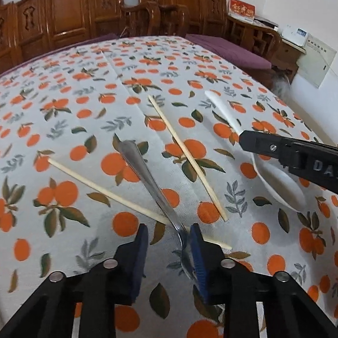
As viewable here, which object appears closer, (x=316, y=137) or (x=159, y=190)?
(x=159, y=190)

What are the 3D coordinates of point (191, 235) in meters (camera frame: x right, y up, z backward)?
(0.014, -0.042, -0.110)

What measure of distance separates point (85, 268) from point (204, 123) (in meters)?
0.20

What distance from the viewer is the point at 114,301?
6.1 centimetres

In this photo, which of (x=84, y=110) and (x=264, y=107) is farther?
(x=264, y=107)

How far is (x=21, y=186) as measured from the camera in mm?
145

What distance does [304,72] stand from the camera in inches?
43.52

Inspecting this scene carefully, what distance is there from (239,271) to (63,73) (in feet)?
1.38

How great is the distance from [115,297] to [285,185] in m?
0.15

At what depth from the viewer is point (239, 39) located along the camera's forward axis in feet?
3.37

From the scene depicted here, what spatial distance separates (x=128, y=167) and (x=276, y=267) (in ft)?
0.55

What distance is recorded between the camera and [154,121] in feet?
0.71

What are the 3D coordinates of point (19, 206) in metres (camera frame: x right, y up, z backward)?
(-0.146, -0.033, -0.132)

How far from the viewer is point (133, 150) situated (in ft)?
0.61

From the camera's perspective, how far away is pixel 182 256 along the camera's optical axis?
127 millimetres

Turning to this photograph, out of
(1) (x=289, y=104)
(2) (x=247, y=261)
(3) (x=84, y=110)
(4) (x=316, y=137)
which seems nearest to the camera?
(2) (x=247, y=261)

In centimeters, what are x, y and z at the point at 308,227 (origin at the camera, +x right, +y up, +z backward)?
(15.3, -6.1, -15.0)

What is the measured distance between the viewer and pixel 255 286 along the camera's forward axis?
0.06 m

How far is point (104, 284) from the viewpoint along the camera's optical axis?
0.06m

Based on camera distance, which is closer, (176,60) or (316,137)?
(316,137)

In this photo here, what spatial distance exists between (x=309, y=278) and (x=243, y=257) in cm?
8.5

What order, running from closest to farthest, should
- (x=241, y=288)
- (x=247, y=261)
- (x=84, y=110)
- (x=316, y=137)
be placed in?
(x=241, y=288), (x=247, y=261), (x=84, y=110), (x=316, y=137)

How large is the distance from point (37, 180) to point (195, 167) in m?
0.16
